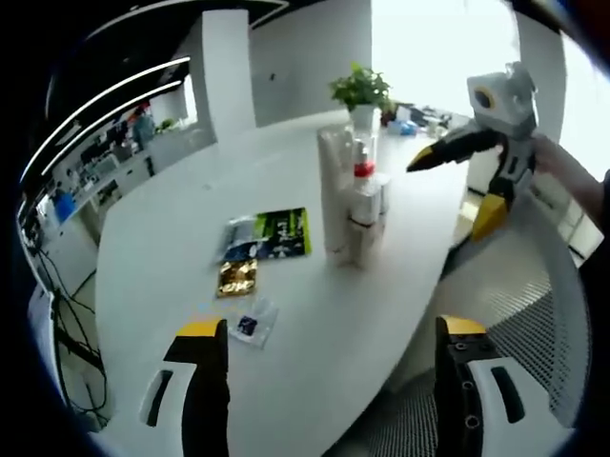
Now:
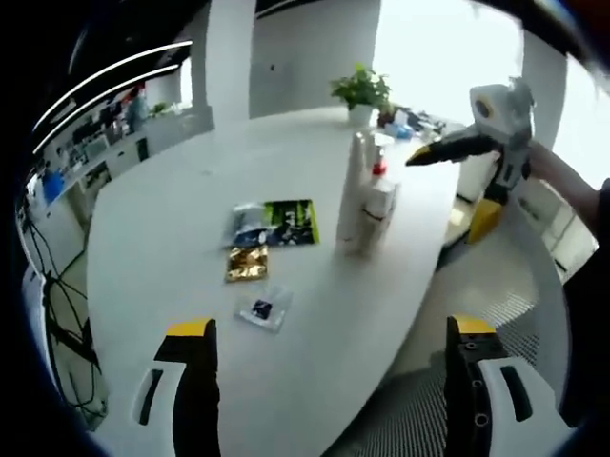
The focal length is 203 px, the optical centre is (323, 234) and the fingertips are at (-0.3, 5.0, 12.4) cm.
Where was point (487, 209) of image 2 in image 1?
[492, 205]
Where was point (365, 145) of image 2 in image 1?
[338, 144]
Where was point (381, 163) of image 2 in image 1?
[367, 162]
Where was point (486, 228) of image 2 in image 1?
[491, 225]
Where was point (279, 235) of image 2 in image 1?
[270, 248]
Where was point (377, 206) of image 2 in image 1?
[363, 211]
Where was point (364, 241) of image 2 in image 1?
[355, 250]
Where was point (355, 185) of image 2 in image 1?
[334, 190]
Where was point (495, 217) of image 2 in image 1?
[499, 213]
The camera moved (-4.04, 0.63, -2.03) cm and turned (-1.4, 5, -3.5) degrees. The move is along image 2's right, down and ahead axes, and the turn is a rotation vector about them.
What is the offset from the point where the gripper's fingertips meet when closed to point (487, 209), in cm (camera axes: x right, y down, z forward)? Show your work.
Same point in image 1: (492, 205)
Lens distortion: too large to triangulate
Estimated depth ≈ 14.2 cm
Right of the camera ≈ 15.3 cm
Down from the camera ≈ -2.3 cm
From the fingertips = (right, down, depth) - fingertips = (15.3, -2.3, 14.2) - (-0.3, 5.0, 12.4) = (15.6, -7.3, 1.8) cm
Would the fingertips close on that exact spot? no
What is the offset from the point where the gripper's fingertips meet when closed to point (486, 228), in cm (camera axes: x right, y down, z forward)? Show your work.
Same point in image 1: (491, 225)
Lens distortion: too large to triangulate
Estimated depth ≈ 14.6 cm
Right of the camera ≈ 15.4 cm
Down from the camera ≈ -0.6 cm
From the fingertips = (right, down, depth) - fingertips = (15.4, -0.6, 14.6) - (-0.3, 5.0, 12.4) = (15.7, -5.6, 2.2) cm
Would the fingertips close on that exact spot? no
